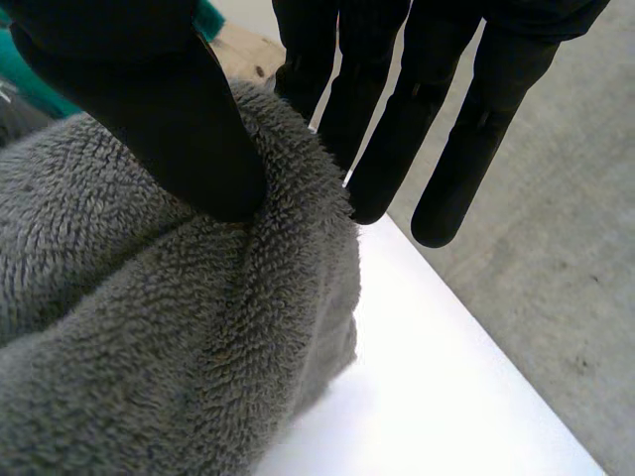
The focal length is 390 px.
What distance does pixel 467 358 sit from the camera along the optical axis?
0.52 metres

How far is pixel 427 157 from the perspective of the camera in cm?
70.5

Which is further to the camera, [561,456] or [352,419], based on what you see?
[561,456]

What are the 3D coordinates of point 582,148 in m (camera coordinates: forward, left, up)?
(0.540, -0.375, 0.121)

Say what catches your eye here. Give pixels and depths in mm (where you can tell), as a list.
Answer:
- towel (150, 328)
- table (427, 398): 402 mm

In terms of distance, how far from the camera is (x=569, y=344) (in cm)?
54.1

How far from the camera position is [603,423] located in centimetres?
51.1

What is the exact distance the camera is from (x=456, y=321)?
22.83 inches

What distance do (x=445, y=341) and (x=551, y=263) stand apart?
0.20 meters

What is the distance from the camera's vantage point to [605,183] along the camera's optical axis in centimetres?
52.0

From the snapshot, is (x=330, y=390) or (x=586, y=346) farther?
(x=586, y=346)

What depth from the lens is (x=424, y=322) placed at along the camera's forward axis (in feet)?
1.70

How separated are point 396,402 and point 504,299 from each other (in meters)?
0.32

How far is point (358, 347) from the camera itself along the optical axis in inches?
15.70

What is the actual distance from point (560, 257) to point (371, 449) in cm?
41.3

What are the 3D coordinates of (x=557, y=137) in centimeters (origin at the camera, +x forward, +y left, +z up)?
(56.2, -35.3, 14.2)

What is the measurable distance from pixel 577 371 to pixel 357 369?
0.36 meters

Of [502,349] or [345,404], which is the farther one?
[502,349]
